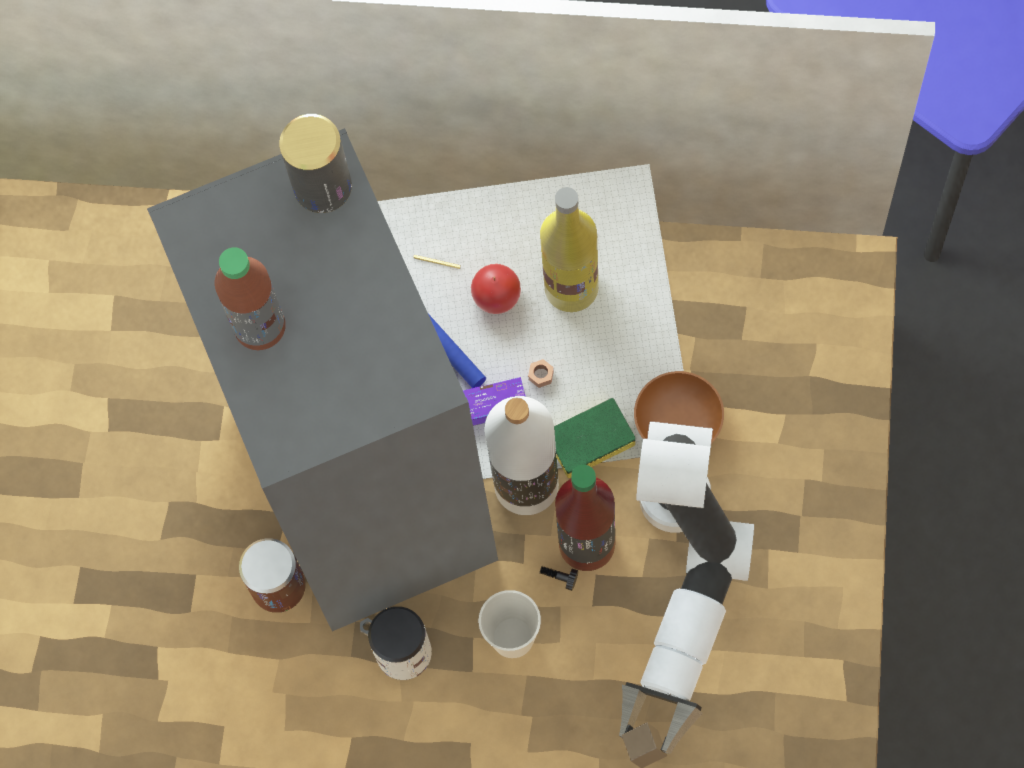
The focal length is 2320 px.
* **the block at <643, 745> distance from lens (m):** 2.89
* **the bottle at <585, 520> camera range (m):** 2.92
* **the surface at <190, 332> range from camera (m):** 3.26
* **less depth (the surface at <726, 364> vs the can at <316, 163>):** can at <316, 163>
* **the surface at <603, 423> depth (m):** 3.15
